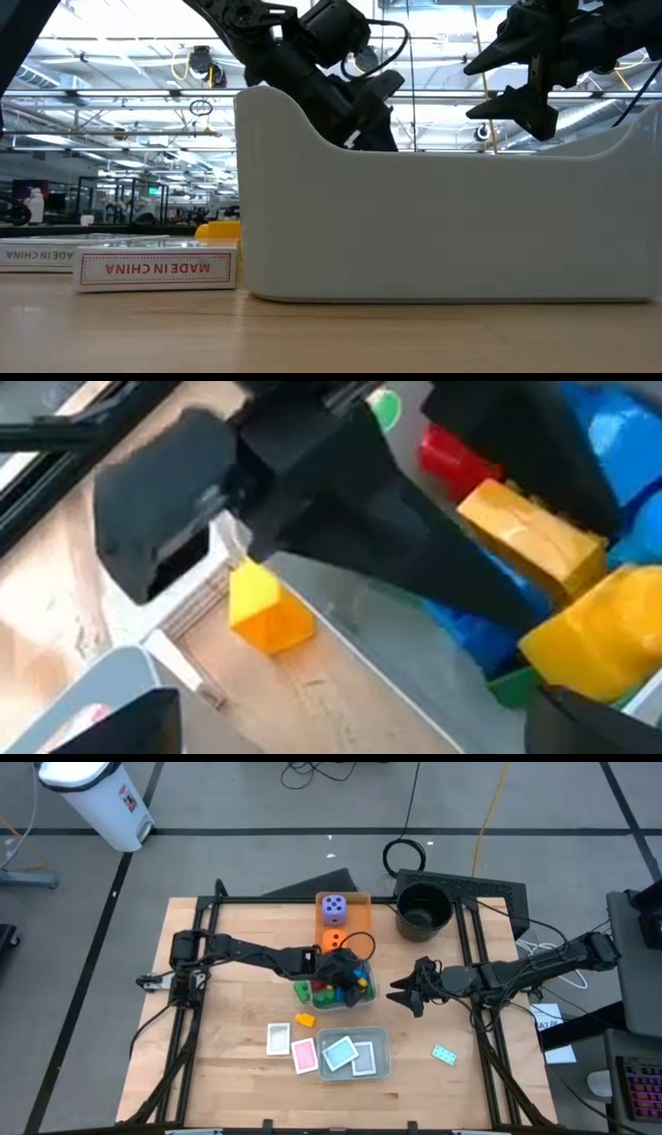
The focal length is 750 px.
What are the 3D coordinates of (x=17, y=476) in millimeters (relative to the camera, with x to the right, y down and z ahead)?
(-297, -86, 685)

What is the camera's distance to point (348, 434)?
18.0cm

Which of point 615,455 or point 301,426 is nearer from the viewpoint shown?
point 301,426

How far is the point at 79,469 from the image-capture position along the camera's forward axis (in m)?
0.648

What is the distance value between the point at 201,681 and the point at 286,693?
0.047 meters

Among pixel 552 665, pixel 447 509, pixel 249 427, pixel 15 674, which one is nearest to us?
pixel 249 427

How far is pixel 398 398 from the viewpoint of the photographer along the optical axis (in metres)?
0.340

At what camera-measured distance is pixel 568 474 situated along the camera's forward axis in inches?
8.94

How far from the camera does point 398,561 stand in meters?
0.208

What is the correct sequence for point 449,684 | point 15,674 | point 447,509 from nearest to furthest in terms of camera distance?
point 449,684, point 447,509, point 15,674

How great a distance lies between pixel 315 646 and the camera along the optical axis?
1.204 feet

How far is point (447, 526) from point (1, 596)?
0.529 metres

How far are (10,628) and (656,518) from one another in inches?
19.57

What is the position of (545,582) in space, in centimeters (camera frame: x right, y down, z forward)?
(7.8, 0.6, 27.7)

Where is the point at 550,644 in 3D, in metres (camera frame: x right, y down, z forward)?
(0.069, 0.025, 0.242)

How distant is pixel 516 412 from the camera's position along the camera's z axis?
0.228 meters

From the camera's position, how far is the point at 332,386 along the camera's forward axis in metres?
0.198

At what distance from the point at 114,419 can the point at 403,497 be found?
0.497 metres

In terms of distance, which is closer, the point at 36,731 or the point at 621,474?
the point at 621,474

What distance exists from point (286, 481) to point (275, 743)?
20.0 cm

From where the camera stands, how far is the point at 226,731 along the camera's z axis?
1.053 feet

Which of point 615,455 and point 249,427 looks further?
point 615,455
